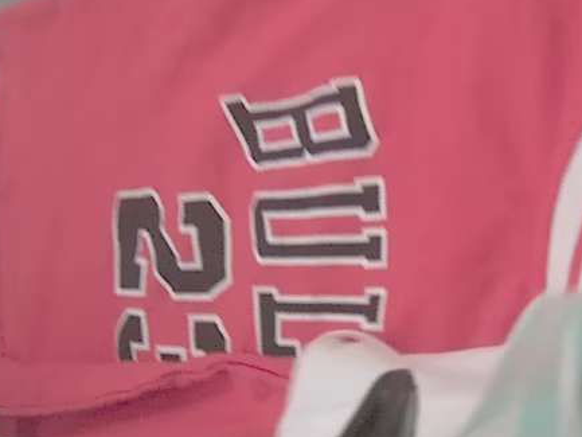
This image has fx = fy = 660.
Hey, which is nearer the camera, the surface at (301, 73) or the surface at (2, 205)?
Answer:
the surface at (301, 73)
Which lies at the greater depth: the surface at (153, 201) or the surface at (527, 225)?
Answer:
the surface at (153, 201)
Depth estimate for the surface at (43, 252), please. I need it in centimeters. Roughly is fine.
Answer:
about 38 cm
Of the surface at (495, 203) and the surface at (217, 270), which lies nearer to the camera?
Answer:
the surface at (495, 203)
